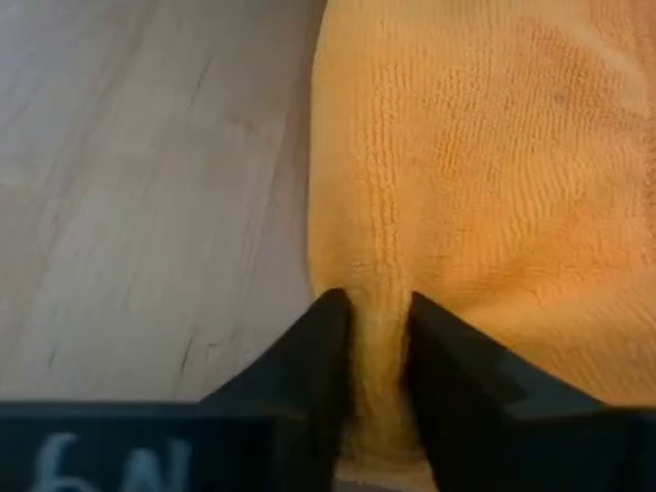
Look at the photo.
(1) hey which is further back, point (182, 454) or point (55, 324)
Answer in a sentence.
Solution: Between point (182, 454) and point (55, 324), the more distant from the lens is point (55, 324).
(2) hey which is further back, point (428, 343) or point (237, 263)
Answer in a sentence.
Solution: Between point (428, 343) and point (237, 263), the more distant from the lens is point (237, 263).
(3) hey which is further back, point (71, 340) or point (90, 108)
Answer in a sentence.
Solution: Between point (71, 340) and point (90, 108), the more distant from the lens is point (90, 108).
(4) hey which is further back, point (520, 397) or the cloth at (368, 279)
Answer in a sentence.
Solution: Between point (520, 397) and the cloth at (368, 279), the more distant from the lens is the cloth at (368, 279).
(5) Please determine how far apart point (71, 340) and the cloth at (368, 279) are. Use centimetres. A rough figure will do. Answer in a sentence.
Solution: The distance of point (71, 340) from the cloth at (368, 279) is about 7 centimeters.
